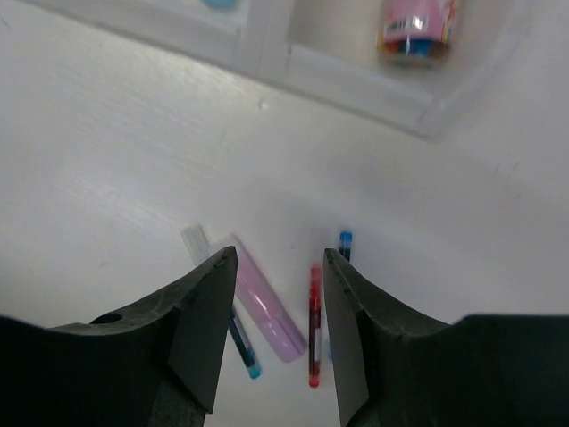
Q: Taking depth into account, what's the distance between point <461, 181> and point <410, 226>?
A: 5.0 cm.
Q: Taking depth into account, what's the distance between point <523, 390> and point <223, 24>?
A: 20.8 cm.
Q: Taking depth into account, what's the distance between point <179, 29> and point <345, 223>?
A: 16.9 cm.
Q: Point <223, 24> nearer to the lens than point <345, 223>? (Y/N)
A: Y.
Q: Depth of point <461, 181> from the viewer?
A: 25.9 cm.
Q: Can you see whether point <460, 126> or point <179, 29> is farther from the camera?
A: Point <460, 126>.
